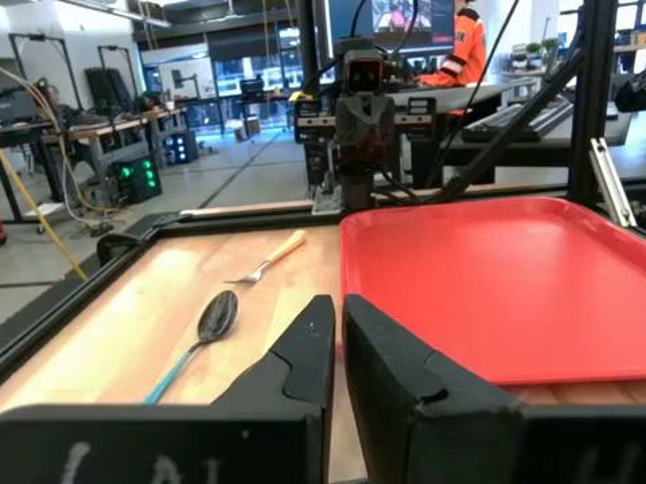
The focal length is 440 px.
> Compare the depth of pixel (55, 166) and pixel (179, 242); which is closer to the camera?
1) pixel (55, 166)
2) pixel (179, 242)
2
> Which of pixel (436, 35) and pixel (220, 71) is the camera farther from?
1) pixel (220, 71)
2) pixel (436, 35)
1
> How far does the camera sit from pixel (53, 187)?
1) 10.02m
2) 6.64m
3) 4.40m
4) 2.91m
3
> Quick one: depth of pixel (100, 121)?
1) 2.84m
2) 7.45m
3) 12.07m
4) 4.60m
4
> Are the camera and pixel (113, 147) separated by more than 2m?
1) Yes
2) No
1
